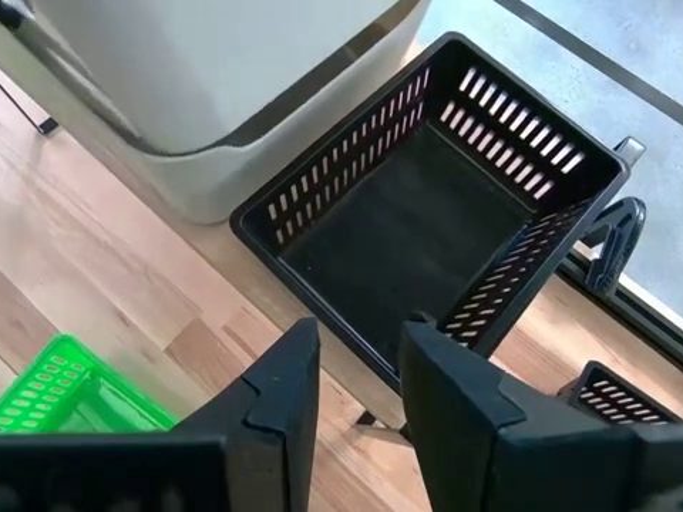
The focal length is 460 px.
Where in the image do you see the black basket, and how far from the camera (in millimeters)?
(424, 214), 254 millimeters

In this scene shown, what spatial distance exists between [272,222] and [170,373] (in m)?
0.21

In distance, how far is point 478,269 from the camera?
0.818 feet

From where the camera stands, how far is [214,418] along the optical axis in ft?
0.20

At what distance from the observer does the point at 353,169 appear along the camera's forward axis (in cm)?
24.0

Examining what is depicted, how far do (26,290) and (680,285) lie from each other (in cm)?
156.0

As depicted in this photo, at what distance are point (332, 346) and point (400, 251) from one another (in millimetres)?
61

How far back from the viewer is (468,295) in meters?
0.24

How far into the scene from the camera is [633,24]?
1686 mm

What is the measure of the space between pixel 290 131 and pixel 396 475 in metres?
0.28

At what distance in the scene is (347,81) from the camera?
0.21m

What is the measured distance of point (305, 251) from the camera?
0.783ft

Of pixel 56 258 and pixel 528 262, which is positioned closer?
pixel 528 262

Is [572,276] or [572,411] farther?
[572,276]

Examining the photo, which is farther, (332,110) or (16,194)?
(16,194)

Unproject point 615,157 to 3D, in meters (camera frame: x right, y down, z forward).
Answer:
(0.128, -0.047, 0.224)

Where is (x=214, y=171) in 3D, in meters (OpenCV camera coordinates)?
(-0.050, -0.033, 0.177)

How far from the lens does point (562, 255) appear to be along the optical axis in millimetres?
201
